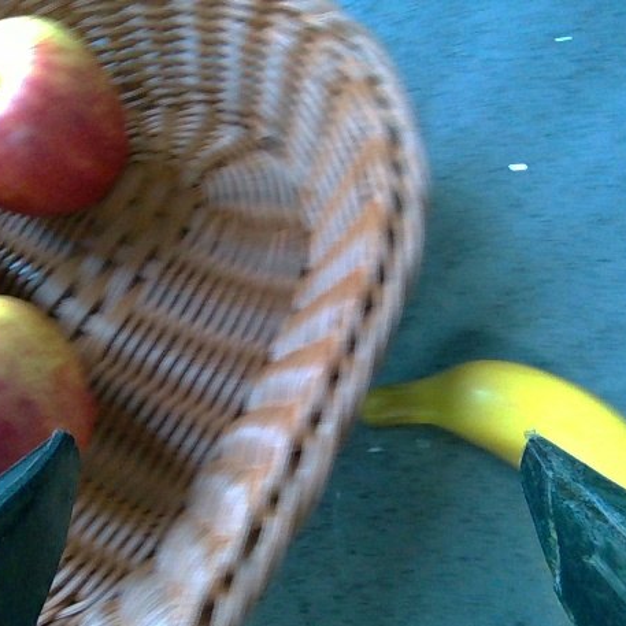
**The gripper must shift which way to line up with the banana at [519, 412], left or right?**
Right

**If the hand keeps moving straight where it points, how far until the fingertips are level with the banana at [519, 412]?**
Approx. 0.080 m

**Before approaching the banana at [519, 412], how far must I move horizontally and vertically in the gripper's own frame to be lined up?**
0.092 m right; 0.054 m down

